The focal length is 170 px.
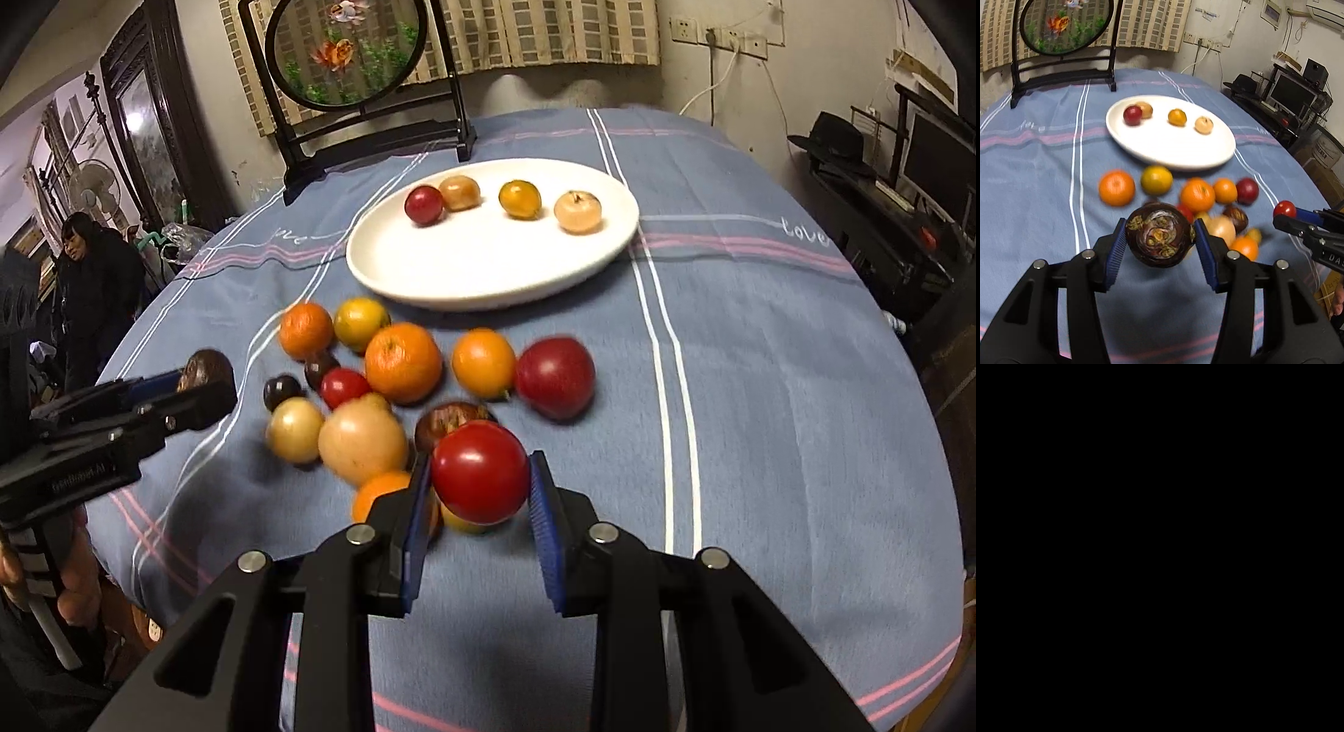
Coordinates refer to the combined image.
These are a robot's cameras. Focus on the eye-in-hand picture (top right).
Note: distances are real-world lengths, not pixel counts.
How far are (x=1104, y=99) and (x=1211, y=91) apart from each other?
1.315 feet

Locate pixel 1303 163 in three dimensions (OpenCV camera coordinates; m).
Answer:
(1.018, -0.126, 0.923)

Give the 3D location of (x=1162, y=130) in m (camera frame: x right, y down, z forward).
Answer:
(0.001, -0.105, 0.339)

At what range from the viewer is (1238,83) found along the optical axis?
3.610 feet

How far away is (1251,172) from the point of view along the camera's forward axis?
0.30 meters

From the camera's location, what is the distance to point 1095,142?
0.28 m

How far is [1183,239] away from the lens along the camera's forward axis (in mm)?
109

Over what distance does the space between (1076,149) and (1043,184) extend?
0.298 ft

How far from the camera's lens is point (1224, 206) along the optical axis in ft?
0.78

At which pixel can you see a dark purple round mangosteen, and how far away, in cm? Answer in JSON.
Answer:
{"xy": [1160, 238], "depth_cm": 10.6}

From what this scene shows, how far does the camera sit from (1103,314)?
4.69 inches

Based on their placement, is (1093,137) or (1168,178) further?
(1093,137)

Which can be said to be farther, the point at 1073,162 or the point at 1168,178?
the point at 1073,162

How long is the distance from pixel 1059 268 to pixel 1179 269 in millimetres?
130

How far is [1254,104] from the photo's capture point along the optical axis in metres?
0.99

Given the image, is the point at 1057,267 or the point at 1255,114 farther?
the point at 1255,114

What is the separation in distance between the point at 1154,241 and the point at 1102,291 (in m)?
0.05

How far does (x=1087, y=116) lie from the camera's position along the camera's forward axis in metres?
0.33
